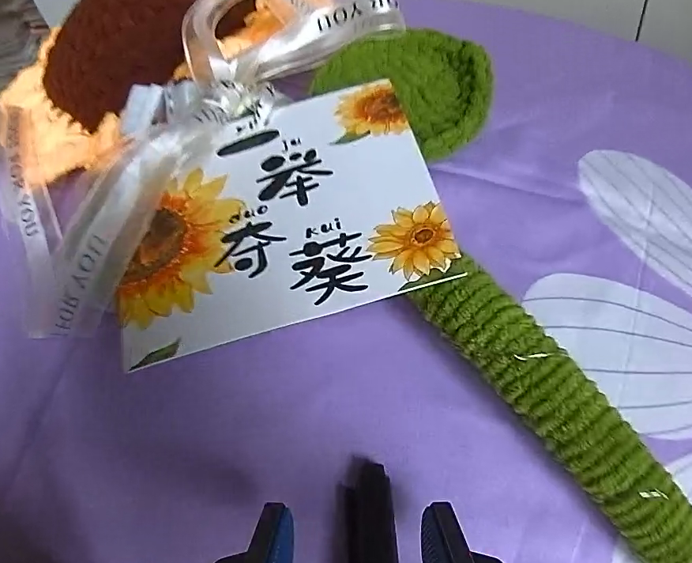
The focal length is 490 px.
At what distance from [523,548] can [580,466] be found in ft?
0.10

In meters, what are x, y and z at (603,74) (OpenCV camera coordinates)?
(0.135, -0.121, 0.224)

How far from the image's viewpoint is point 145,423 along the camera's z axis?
0.503 feet

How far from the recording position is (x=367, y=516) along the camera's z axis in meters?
0.12

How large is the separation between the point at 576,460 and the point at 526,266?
0.07m

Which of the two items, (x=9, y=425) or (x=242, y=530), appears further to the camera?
(x=9, y=425)

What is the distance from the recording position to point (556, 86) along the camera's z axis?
219 mm

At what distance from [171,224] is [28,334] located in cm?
9.5

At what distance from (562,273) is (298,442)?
0.11 meters

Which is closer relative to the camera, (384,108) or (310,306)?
(310,306)

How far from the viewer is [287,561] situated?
0.319 feet

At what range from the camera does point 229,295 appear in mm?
144

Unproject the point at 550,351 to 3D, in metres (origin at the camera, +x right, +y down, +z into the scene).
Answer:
(0.055, 0.017, 0.123)

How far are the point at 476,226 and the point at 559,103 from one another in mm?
95

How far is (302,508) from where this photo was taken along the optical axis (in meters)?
0.13

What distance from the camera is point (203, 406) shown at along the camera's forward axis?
0.15 metres

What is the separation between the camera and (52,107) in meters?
0.21

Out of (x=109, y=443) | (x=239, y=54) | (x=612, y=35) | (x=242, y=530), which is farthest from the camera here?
(x=612, y=35)

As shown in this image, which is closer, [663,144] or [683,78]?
[663,144]

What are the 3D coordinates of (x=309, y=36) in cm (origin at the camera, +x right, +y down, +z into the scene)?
(-1.5, -10.1, 18.1)

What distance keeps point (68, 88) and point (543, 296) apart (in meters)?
0.23

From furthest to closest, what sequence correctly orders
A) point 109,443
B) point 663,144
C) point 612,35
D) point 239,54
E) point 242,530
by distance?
point 612,35 > point 663,144 > point 239,54 > point 109,443 > point 242,530

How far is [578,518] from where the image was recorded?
4.61 inches
